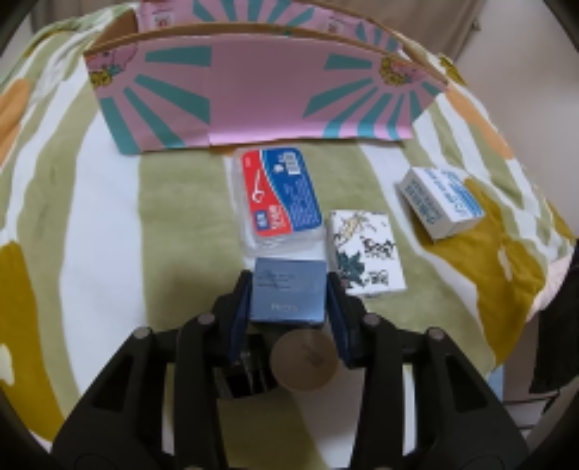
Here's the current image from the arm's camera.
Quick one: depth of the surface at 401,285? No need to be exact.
13 cm

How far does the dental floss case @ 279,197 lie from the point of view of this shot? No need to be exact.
14 cm

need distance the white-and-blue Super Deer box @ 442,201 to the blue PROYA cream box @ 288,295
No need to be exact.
15 cm

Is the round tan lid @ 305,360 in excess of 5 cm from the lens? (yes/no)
yes

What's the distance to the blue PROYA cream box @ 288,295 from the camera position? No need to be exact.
10 cm

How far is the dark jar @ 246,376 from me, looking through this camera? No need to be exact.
8 cm

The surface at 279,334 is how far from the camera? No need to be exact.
11 cm

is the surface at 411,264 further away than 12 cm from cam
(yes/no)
yes

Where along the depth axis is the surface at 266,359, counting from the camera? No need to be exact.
9 cm

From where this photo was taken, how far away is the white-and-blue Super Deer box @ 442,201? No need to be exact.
15 cm

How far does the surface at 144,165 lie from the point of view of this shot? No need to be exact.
15 cm

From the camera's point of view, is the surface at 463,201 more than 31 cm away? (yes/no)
no

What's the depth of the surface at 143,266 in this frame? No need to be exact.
12 cm

